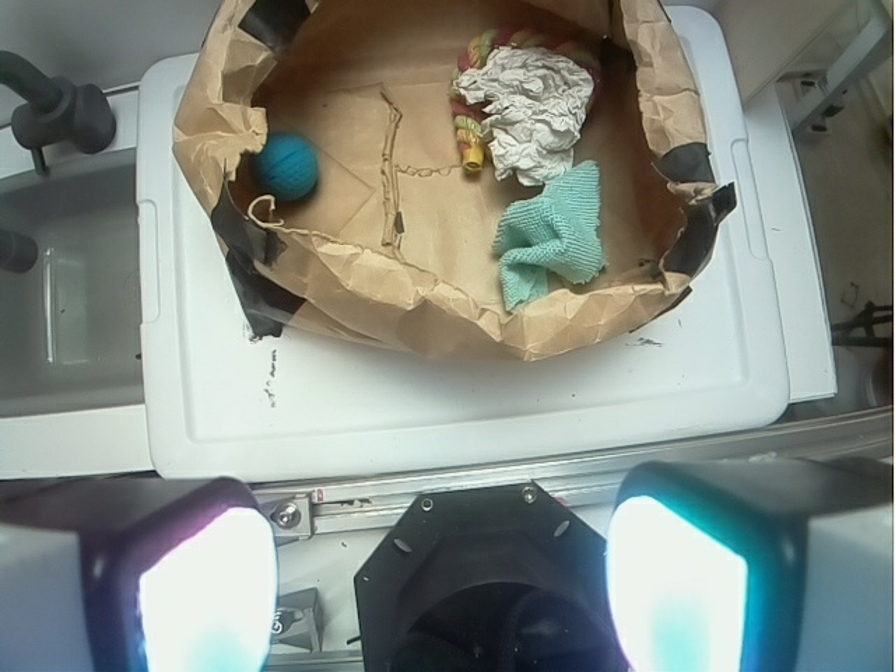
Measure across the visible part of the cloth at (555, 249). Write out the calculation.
True span ≈ 5.4 cm
Edge pixels: (536, 196), (568, 282)
Apparent span = sqrt((568 - 536)^2 + (282 - 196)^2) = 92 px
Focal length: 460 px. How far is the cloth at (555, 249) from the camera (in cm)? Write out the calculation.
Depth = focal length * true span / apparent span = 460 * 5.4 / 92 = 27.0 cm
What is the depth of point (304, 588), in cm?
28.3
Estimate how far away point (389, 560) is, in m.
0.253
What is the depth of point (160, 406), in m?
0.293
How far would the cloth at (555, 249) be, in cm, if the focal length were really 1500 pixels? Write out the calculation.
Depth = focal length * true span / apparent span = 1500 * 5.4 / 92 = 88.0 cm
